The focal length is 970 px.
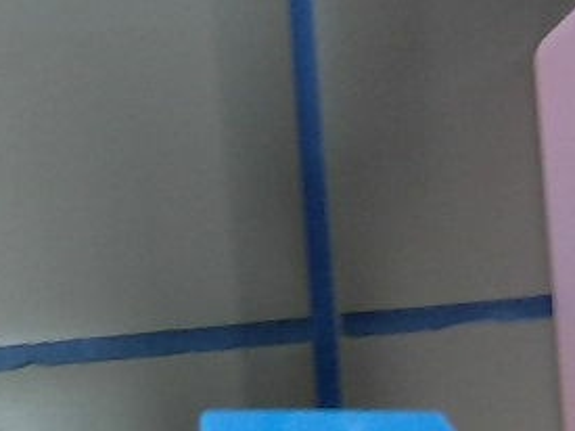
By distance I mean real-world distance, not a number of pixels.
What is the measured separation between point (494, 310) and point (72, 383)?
17.8cm

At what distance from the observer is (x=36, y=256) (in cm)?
39.5

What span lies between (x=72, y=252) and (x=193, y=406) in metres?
0.082

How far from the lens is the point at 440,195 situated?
16.21 inches

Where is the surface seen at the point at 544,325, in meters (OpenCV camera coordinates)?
(0.106, 0.046, 0.412)

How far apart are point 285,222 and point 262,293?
3.1 centimetres

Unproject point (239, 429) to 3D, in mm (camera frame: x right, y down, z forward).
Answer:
(-7, 31, 139)

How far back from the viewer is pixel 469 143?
0.414 m

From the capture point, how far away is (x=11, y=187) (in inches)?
15.58

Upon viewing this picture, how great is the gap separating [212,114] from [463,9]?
11.4 cm

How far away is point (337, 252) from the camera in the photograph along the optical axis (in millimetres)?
407

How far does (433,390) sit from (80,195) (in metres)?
0.167

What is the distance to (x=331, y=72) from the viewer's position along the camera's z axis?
410 mm

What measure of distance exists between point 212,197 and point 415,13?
0.114m

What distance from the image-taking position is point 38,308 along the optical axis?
39.5 centimetres

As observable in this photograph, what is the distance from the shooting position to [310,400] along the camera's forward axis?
40.3 cm

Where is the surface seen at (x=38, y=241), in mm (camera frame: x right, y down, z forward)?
(-103, 11, 396)

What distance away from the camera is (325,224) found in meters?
0.407
